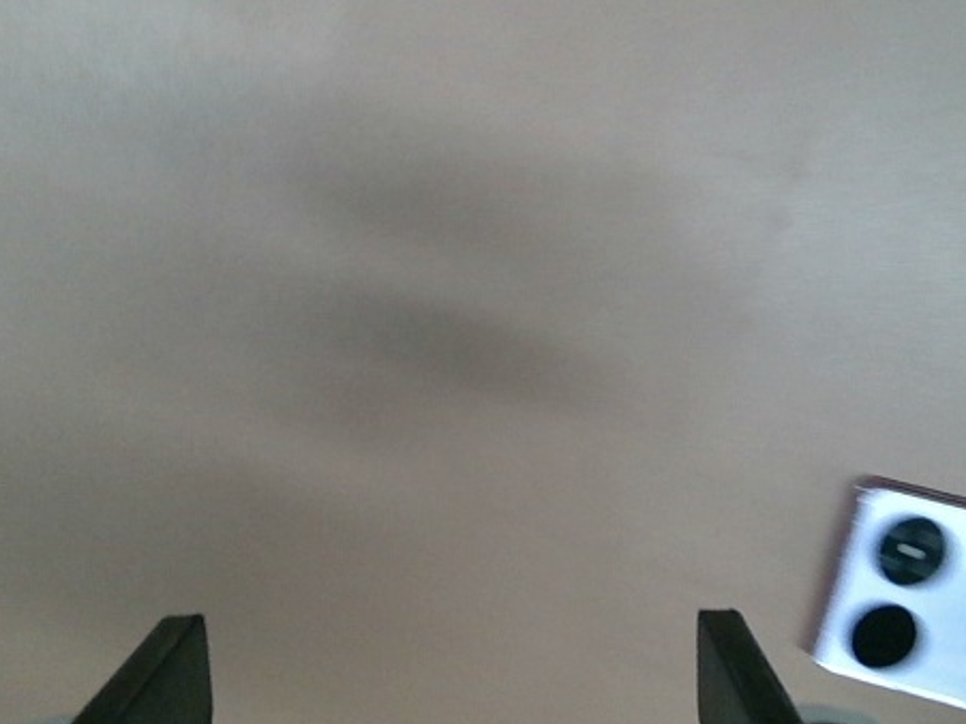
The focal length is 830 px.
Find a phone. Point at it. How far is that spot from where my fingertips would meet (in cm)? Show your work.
Where the fingertips would meet: pixel (454, 626), depth ≈ 16.4 cm
Phone: pixel (930, 626), depth ≈ 35.2 cm
Ahead = object depth - fingertip depth = 35.2 - 16.4 = 18.8 cm
Right of the fingertips ≈ 19.1 cm
Down from the fingertips ≈ 6.9 cm
Total distance = sqrt(ahead^2 + right^2 + down^2) = sqrt(18.8^2 + 19.1^2 + 6.9^2) = 27.7 cm
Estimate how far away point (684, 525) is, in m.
0.368
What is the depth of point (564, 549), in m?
0.379
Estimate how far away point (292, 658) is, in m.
0.411
